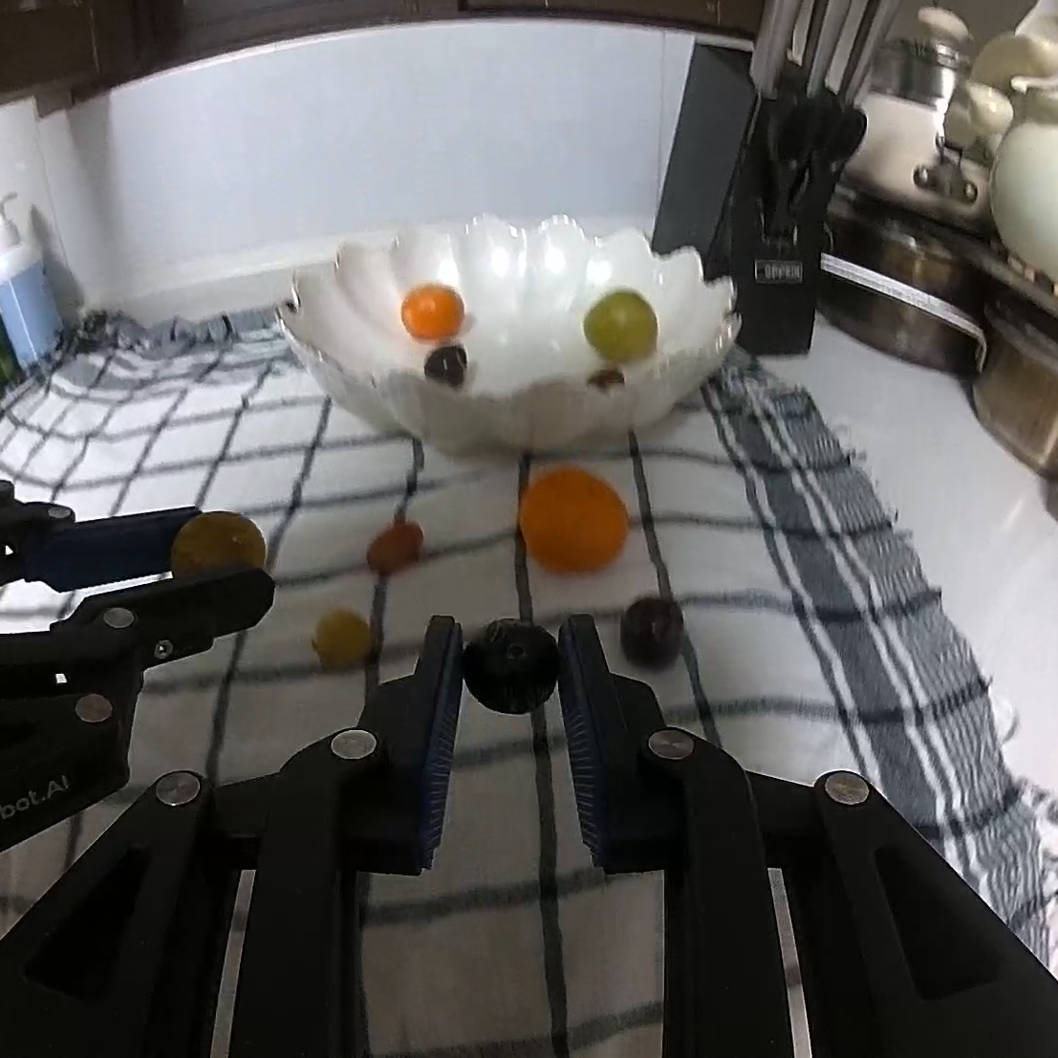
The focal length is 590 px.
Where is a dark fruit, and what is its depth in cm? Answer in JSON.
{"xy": [511, 664], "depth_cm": 11.6}
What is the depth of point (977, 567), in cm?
23.9
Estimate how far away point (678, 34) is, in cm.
40.8
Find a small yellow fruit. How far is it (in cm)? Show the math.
Position in the image: (341, 636)
Edges: (330, 610), (356, 667)
Span in the image = sqrt((356 - 330)**2 + (667 - 610)**2) = 63 px
Real span ~ 2.4 cm
Depth = focal length * real span / span in the image = 590 * 2.4 / 63 = 22.5 cm
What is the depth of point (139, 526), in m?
0.14
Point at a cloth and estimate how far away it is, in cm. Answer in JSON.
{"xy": [788, 581], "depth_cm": 24.1}
